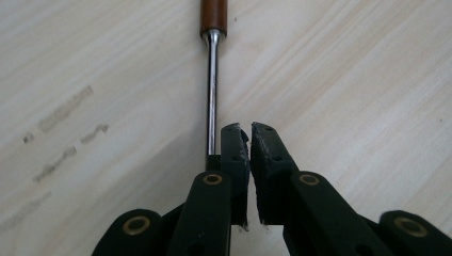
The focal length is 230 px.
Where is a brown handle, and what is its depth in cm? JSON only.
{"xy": [212, 13], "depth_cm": 14.5}
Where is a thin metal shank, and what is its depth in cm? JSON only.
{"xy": [212, 35], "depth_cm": 14.6}
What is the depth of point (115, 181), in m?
0.138
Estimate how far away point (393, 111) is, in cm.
15.2
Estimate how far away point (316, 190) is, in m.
0.065
